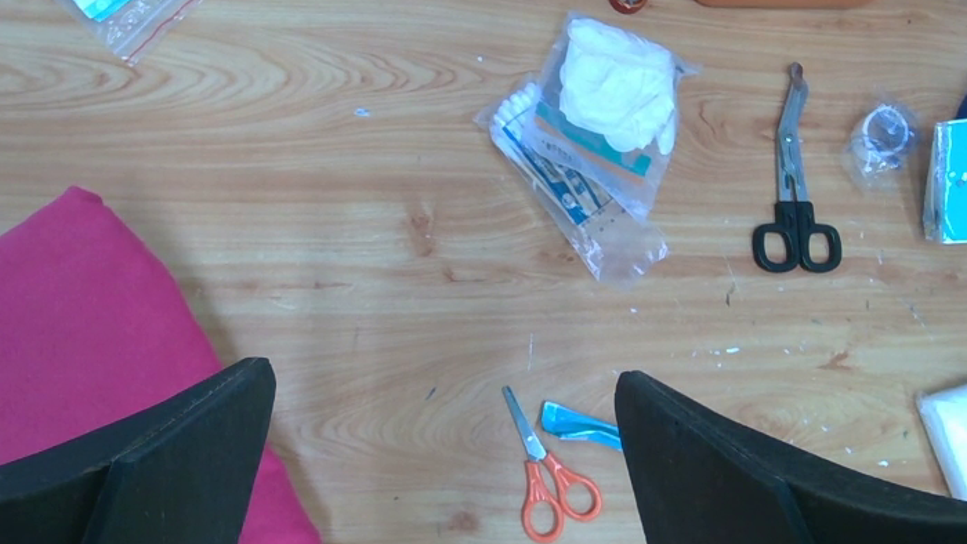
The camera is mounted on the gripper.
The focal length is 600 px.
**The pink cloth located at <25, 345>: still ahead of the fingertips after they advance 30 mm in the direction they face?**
yep

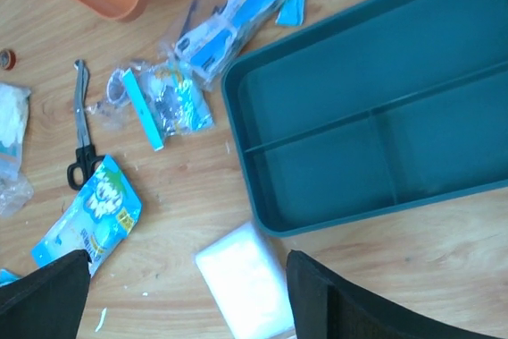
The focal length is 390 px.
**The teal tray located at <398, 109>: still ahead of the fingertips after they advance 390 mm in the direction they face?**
nope

